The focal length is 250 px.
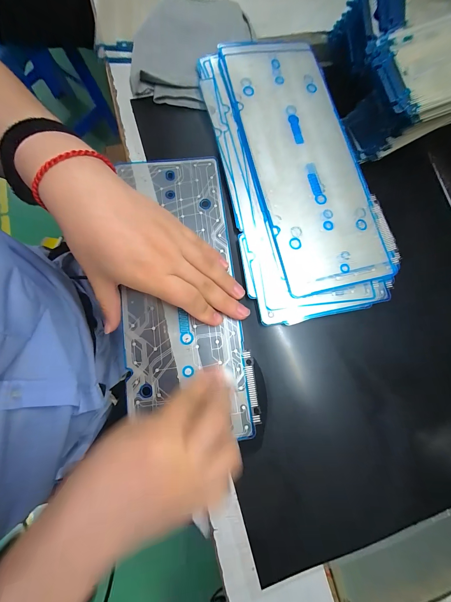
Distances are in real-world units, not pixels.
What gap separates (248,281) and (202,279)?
4.6 centimetres

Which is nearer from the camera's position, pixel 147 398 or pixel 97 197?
pixel 97 197

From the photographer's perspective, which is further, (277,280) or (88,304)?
(88,304)

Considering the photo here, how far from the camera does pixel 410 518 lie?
211 millimetres

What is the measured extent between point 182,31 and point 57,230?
1.180 ft

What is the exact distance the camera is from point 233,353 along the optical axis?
0.763ft

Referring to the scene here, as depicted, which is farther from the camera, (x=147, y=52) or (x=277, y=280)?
(x=147, y=52)

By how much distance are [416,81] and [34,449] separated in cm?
50.9

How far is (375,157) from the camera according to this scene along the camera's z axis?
277 millimetres

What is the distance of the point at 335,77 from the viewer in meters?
0.312

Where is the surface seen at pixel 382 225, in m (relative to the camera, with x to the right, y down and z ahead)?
(0.162, -0.078, 0.259)

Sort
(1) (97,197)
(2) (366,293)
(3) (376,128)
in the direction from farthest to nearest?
(3) (376,128) > (2) (366,293) > (1) (97,197)

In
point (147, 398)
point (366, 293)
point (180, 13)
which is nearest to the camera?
point (147, 398)

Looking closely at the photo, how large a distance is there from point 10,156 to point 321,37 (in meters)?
0.403

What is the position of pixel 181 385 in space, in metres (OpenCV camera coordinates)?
(-0.038, 0.074, 0.220)

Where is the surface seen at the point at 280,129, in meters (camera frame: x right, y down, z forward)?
(0.059, -0.186, 0.273)

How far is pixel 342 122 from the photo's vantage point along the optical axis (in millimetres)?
299

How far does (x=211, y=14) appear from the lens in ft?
1.009

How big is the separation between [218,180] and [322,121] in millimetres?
135

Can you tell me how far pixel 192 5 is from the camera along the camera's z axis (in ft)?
1.009

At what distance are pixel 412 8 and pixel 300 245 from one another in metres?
0.254

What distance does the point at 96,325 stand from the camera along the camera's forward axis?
1.192 ft

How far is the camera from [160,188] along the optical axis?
26.3 cm
